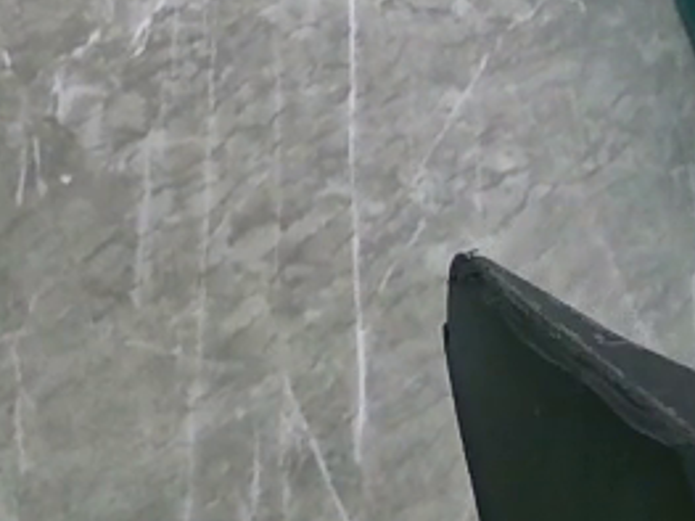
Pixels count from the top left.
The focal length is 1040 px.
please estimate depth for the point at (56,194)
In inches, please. About 16.1 in
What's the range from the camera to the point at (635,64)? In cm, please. About 61.4 cm
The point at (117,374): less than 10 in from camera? No
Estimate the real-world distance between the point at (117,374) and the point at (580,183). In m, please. About 0.279 m
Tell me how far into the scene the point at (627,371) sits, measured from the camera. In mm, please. About 106 mm
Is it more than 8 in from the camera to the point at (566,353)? No
